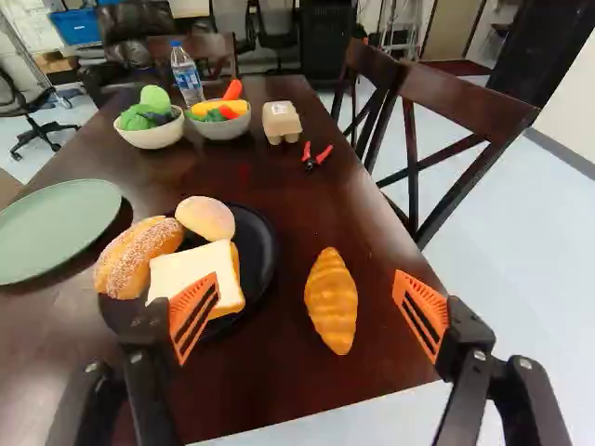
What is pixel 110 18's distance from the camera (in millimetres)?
1855

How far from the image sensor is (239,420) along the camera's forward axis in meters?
0.227

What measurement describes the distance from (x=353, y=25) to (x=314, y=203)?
3.208 metres

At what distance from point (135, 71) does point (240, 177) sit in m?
2.714

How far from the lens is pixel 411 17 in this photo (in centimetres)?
356.4

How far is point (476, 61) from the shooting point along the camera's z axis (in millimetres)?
4211

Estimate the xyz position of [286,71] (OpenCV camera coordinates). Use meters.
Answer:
(-0.284, -2.255, 3.077)

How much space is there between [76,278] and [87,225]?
0.377 ft

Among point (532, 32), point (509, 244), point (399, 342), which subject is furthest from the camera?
point (532, 32)

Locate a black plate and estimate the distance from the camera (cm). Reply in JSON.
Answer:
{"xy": [265, 249], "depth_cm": 36.3}

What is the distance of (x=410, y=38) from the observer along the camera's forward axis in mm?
3786

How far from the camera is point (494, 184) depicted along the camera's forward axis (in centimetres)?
167.0

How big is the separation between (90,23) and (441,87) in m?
3.652

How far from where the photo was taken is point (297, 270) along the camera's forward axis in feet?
1.133

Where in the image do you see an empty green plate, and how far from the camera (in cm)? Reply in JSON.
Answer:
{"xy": [58, 229], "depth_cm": 39.3}

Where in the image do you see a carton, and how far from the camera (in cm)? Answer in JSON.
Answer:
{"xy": [280, 121], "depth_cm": 56.2}

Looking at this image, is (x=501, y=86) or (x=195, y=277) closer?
(x=195, y=277)

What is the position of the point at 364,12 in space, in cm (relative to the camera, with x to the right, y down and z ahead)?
(90.0, -343.6, 338.3)

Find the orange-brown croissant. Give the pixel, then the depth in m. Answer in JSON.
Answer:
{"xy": [331, 300], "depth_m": 0.269}

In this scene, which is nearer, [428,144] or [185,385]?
[185,385]

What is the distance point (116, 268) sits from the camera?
286 mm

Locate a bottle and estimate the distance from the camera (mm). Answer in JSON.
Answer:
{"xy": [186, 76], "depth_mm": 614}
